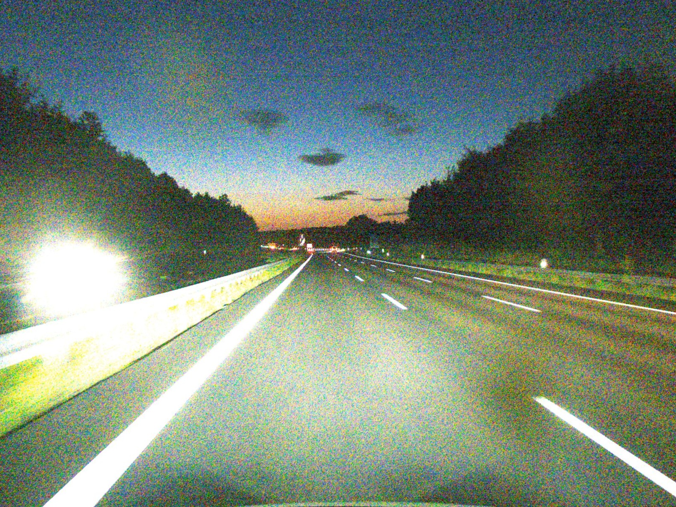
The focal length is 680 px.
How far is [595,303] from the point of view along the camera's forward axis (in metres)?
22.3

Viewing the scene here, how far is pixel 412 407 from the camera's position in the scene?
270 inches

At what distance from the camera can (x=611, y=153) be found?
38.6 metres

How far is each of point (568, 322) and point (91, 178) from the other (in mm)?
70852

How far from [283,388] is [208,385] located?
90 cm

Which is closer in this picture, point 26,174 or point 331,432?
point 331,432

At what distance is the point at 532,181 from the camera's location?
49362mm

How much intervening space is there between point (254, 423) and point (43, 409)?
218 cm

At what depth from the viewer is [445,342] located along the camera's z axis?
11903 millimetres

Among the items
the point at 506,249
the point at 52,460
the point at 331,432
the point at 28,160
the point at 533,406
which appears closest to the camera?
the point at 52,460

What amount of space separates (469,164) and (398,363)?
68.4 m

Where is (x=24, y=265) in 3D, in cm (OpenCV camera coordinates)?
(-2717, 95, 5902)

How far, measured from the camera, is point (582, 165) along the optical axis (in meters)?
45.4

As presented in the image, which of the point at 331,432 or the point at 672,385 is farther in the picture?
the point at 672,385

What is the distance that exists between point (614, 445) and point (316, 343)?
6.57 metres

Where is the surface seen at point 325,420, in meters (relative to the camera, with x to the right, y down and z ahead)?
(-0.12, 1.46, 6.27)

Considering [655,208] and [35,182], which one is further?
[35,182]

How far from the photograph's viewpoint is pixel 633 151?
36.7m

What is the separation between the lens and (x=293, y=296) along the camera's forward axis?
23.3 metres

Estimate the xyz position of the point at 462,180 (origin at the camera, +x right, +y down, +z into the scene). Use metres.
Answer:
(13.91, -7.75, 75.89)

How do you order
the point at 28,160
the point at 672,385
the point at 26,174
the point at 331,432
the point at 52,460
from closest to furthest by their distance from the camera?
the point at 52,460 → the point at 331,432 → the point at 672,385 → the point at 26,174 → the point at 28,160

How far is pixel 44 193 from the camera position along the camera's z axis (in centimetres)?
6519

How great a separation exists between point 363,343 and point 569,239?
44.4 m
